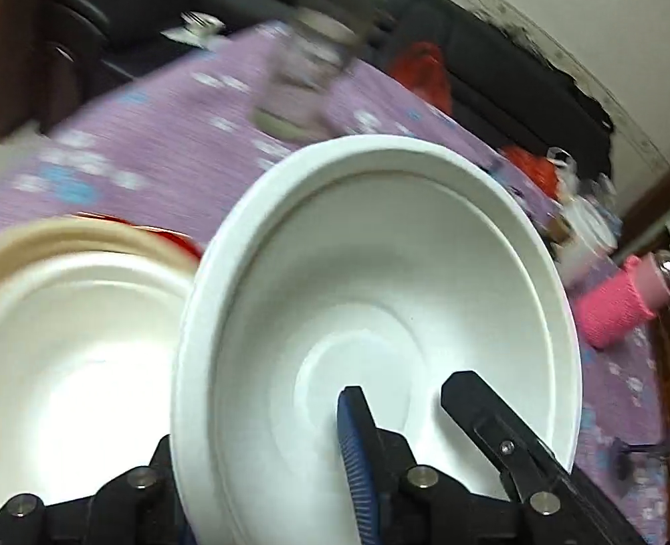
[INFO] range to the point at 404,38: 123.2 centimetres.
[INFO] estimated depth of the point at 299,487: 11.1 centimetres.
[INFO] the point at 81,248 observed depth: 14.6 centimetres.
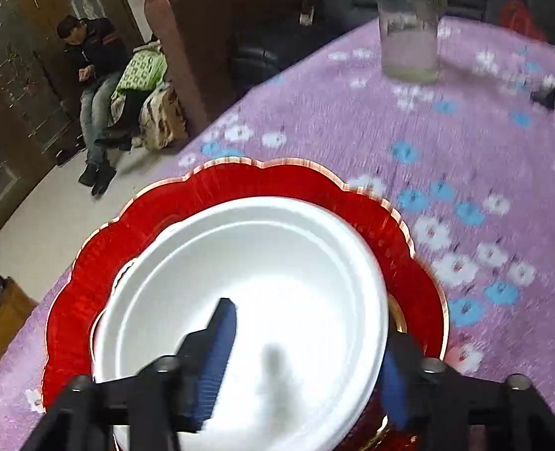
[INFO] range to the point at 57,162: 218.8 centimetres.
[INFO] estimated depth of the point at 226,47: 113.2 centimetres.
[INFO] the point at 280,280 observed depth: 13.4 centimetres.
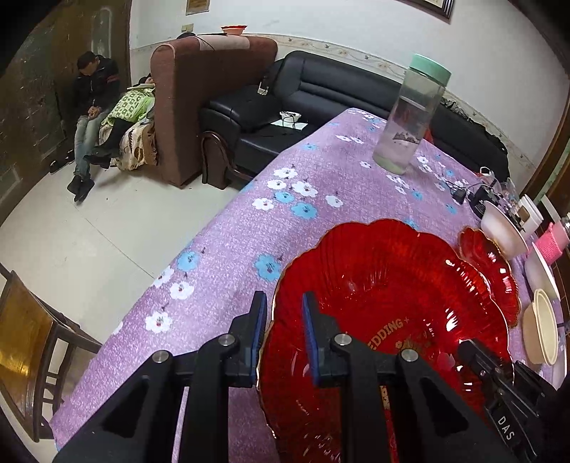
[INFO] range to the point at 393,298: 16.3 centimetres.
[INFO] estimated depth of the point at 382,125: 46.6 centimetres.
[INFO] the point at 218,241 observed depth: 17.8 centimetres.
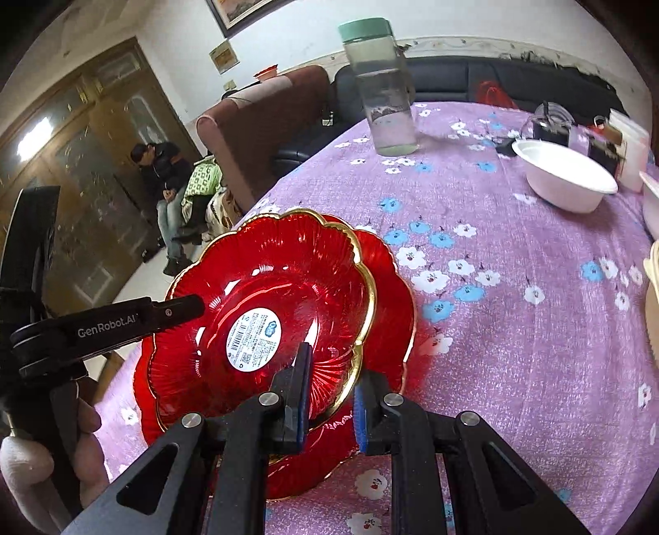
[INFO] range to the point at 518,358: 11.8 centimetres.
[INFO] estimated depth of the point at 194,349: 16.3 centimetres.
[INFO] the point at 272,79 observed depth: 106.2 centimetres.
